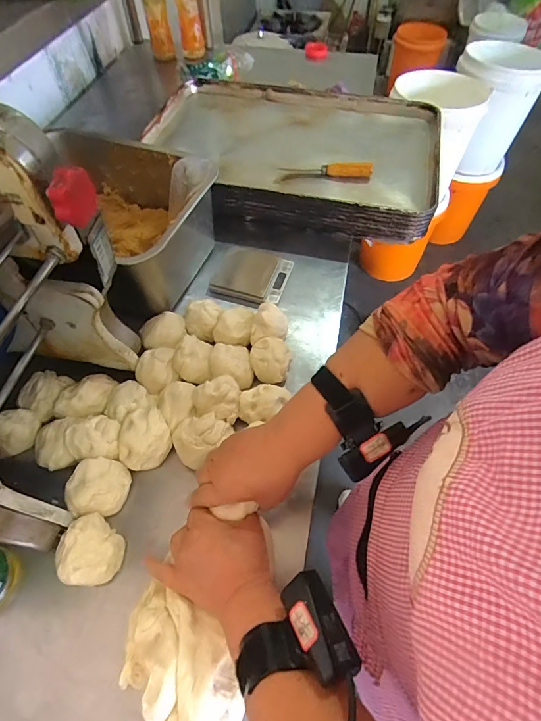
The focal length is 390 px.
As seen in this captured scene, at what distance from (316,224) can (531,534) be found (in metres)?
0.64

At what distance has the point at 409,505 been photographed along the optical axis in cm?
38.3

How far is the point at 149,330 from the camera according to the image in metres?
0.59

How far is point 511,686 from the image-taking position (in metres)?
0.17

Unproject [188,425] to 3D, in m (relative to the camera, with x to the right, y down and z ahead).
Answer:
(-0.104, 0.083, 0.489)

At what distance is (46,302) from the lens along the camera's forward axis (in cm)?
45.4

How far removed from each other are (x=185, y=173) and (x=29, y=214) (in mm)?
260

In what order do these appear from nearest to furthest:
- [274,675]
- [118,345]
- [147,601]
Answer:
[274,675]
[147,601]
[118,345]

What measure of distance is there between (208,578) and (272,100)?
1.00 meters

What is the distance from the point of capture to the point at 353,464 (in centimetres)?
36.3

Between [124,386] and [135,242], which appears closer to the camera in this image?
[124,386]

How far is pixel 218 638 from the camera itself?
36.2cm

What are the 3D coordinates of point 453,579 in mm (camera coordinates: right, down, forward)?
(98, 117, 206)

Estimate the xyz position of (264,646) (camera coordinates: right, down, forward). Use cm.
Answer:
(-0.4, 22.4, 30.2)

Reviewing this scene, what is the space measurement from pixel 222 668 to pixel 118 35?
1592 millimetres

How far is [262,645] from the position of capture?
303 mm

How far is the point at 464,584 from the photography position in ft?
0.66

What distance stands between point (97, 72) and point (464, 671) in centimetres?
149.1

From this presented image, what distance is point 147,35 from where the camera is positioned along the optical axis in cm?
120.9

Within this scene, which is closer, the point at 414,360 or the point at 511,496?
the point at 511,496

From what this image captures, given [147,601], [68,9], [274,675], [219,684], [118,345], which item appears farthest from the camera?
[68,9]

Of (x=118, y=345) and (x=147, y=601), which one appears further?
(x=118, y=345)

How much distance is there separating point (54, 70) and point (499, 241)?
82.82 inches
